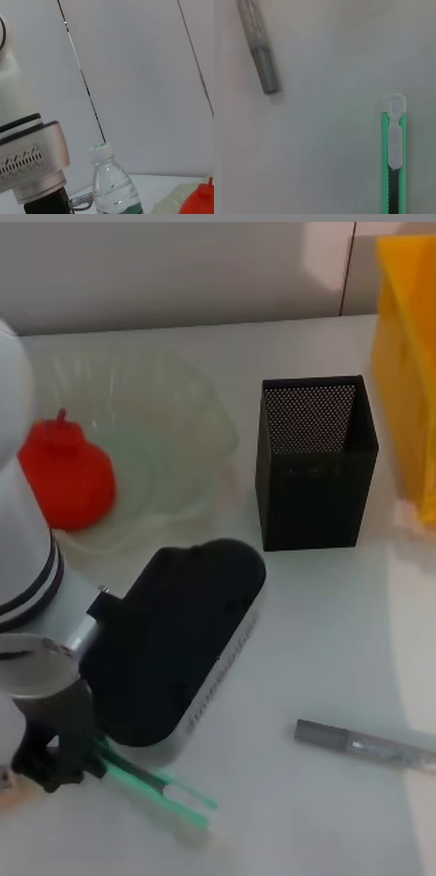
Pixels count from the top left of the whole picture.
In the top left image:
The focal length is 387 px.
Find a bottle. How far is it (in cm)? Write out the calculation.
Location: (121, 212)
Endpoints: (96, 209), (138, 195)
Apparent size = sqrt((138 - 96)^2 + (209 - 195)^2) = 44 px
True size ≈ 5.8 cm
Depth = focal length * true size / apparent size = 387 * 5.8 / 44 = 51.0 cm
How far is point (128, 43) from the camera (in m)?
0.896
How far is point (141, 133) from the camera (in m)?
0.966
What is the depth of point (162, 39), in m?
0.812
